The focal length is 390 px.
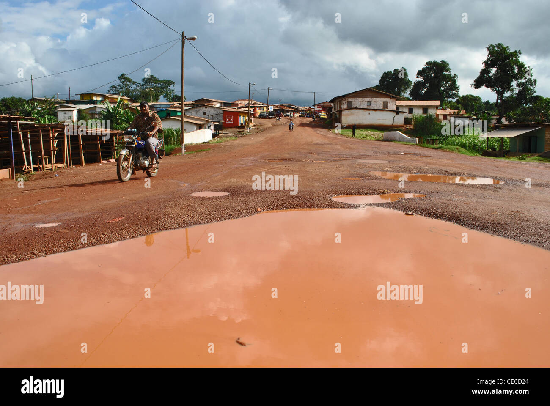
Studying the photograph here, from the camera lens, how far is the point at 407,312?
11.7 feet

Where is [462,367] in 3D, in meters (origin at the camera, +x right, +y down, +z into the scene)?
(1.38, 1.21, 2.84)

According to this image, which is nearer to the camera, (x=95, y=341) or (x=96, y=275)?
(x=95, y=341)

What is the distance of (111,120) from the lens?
28469mm

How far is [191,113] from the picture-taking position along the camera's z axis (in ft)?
191

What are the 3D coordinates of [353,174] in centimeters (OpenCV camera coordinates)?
(230, -86, 1140)

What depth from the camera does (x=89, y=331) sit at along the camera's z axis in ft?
10.5

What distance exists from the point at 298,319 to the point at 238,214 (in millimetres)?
3522

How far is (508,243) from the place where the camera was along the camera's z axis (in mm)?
5250

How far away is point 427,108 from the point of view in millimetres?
57688

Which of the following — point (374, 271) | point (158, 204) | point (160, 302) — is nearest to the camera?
point (160, 302)

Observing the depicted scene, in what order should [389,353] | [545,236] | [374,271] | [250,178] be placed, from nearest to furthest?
[389,353] < [374,271] < [545,236] < [250,178]

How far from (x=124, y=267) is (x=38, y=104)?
40908 mm

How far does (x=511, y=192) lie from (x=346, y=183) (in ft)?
12.1

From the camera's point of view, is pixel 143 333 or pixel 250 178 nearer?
pixel 143 333

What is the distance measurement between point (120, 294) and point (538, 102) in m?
53.8

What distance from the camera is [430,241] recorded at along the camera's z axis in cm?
543

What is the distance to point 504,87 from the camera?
5284 cm

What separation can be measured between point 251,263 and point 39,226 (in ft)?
11.0

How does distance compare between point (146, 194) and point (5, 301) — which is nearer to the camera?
point (5, 301)

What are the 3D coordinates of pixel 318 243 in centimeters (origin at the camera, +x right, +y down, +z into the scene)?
(60, 56, 538)

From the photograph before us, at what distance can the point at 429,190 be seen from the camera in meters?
8.84

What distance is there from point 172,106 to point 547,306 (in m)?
64.5
